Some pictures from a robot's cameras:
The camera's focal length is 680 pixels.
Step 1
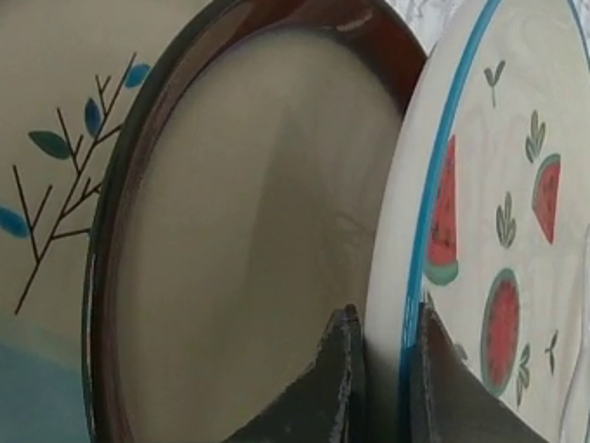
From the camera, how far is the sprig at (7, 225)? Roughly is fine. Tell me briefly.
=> It's roughly 20cm from the lens.
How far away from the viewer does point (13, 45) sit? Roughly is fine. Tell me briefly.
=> Around 20cm.
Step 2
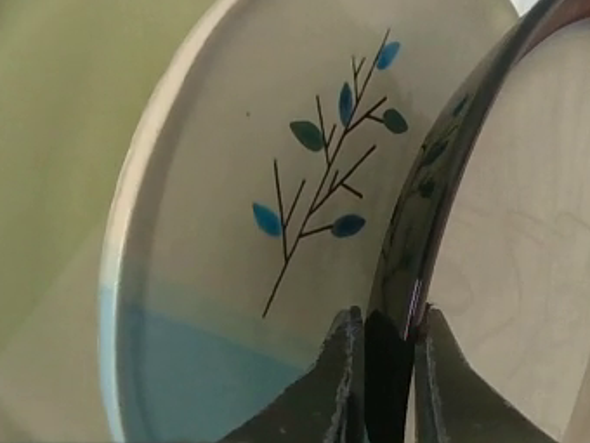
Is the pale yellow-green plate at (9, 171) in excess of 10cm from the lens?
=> Yes
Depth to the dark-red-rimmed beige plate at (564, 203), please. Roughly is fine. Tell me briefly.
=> Estimated at 20cm.
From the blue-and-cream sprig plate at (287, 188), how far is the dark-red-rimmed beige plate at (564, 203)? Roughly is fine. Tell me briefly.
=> Estimated: 9cm.
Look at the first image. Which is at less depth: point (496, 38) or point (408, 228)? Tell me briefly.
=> The closer one is point (408, 228).
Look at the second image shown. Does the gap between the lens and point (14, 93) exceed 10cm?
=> Yes
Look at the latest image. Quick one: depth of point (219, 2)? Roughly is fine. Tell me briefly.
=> That's 15cm.
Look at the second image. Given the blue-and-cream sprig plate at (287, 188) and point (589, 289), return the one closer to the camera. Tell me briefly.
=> The blue-and-cream sprig plate at (287, 188) is the nearer one.
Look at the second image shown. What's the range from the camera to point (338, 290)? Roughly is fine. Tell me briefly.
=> Roughly 20cm.
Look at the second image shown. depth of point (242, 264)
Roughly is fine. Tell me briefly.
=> 17cm.
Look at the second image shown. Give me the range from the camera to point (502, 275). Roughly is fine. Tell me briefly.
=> About 19cm.
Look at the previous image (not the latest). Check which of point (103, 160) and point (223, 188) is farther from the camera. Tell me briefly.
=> Looks like point (103, 160).
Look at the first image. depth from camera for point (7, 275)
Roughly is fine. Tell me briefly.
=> 20cm from the camera.
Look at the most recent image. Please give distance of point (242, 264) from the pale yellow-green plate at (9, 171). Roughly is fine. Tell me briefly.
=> They're about 7cm apart.
